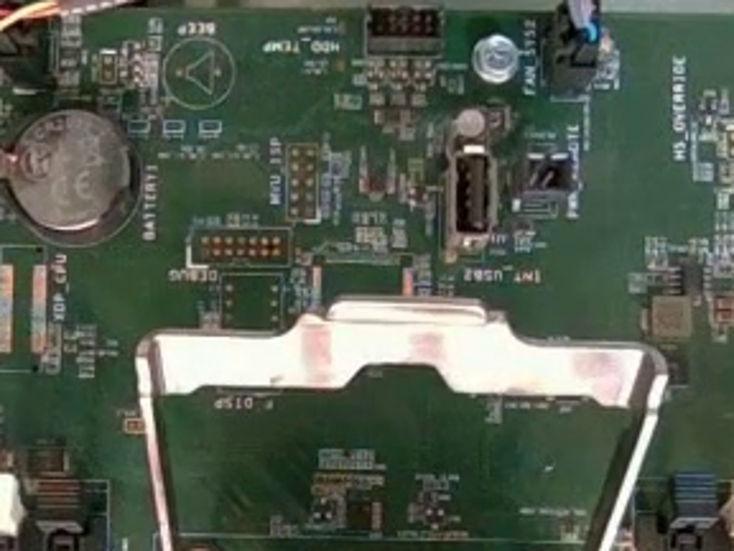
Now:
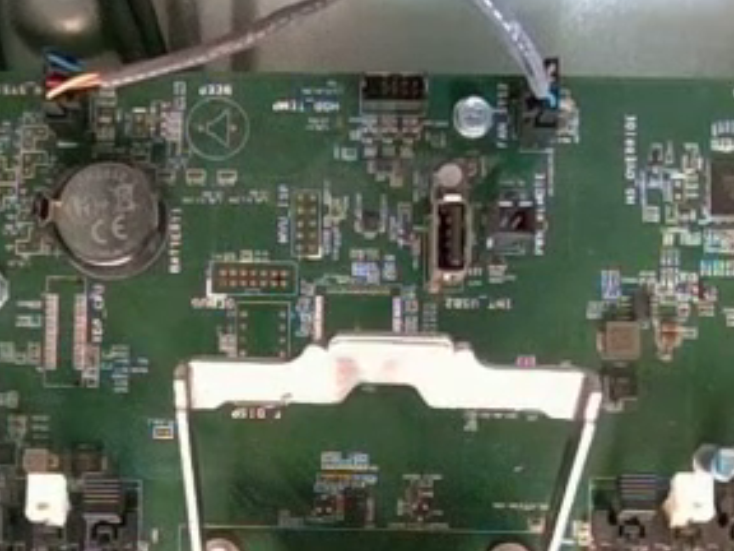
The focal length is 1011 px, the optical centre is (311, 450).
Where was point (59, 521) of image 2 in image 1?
[10, 529]
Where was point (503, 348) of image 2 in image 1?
[532, 326]
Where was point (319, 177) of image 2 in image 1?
[318, 128]
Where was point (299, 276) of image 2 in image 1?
[294, 244]
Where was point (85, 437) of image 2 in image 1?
[44, 431]
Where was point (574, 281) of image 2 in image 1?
[614, 250]
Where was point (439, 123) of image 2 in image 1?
[457, 66]
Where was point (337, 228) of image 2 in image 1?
[338, 187]
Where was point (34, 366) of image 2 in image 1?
out of view
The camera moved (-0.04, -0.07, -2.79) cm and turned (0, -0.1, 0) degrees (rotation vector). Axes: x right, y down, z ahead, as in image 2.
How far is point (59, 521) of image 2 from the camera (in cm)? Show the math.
Match in image 1: (10, 529)
Lens distortion: small
With the camera's turn undone = (10, 529) rotated by (0, 0.1, 0) degrees = (12, 529)
Parallax in x = 12 − 59 = -47 px
Pixels from centre = 12 − 311 = -299 px
Depth = (focal length × move right − pixels from centre × move ahead) ÷ parallax = (1011 × (-0.04) − (-299) × (-2.79)) ÷ (-47) = (-40.44 − 834.21) ÷ (-47) = -874.65 ÷ (-47) = 18.6 cm
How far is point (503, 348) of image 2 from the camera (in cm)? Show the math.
Match in image 1: (532, 326)
Lens distortion: small
With the camera's turn undone = (532, 326) rotated by (0, 0.1, 0) degrees = (534, 326)
Parallax in x = 534 − 503 = 31 px
Pixels from centre = 534 − 311 = 223 px
Depth = (focal length × move right − pixels from centre × move ahead) ÷ parallax = (1011 × (-0.04) − 223 × (-2.79)) ÷ 31 = (-40.44 − (-622.17)) ÷ 31 = 581.73 ÷ 31 = 18.8 cm
